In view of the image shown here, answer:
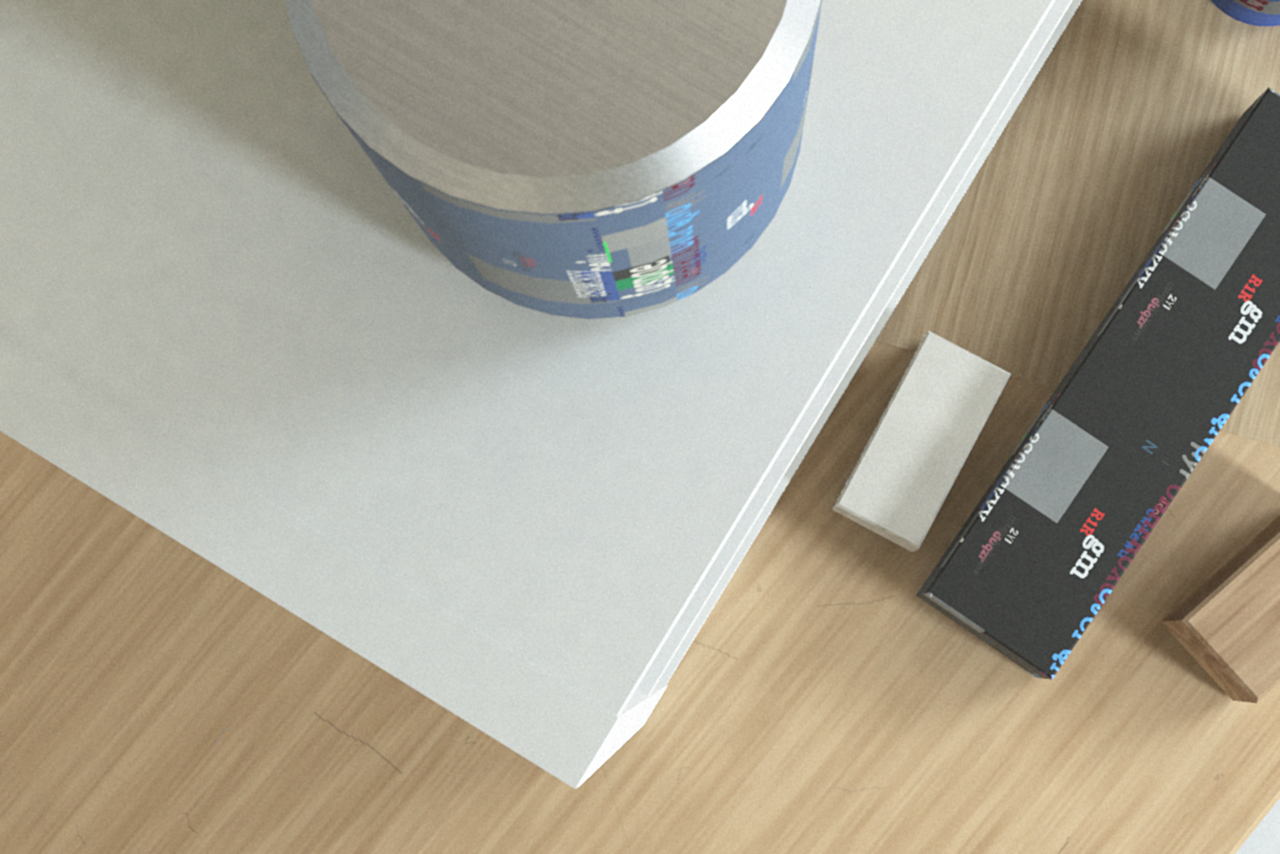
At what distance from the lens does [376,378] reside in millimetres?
419

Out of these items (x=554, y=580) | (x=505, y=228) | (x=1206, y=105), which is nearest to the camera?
(x=505, y=228)

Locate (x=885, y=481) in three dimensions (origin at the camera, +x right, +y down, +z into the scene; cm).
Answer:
(7.6, 1.7, 72.6)

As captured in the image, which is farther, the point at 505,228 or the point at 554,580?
the point at 554,580

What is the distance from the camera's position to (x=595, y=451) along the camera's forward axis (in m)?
0.416

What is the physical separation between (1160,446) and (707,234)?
1.246 ft

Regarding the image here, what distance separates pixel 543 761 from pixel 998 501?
329 millimetres

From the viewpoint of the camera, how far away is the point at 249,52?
1.394 feet

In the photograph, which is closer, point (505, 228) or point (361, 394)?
point (505, 228)

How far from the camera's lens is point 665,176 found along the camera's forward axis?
31.1 centimetres

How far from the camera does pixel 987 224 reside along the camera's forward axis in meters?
0.758

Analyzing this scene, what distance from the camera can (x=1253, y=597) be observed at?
0.708 metres

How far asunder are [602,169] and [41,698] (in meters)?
0.499

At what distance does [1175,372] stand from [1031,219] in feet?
0.249

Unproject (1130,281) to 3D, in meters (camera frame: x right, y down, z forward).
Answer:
(0.156, -0.046, 0.746)

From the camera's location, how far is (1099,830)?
2.424 feet

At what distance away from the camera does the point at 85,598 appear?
758 millimetres
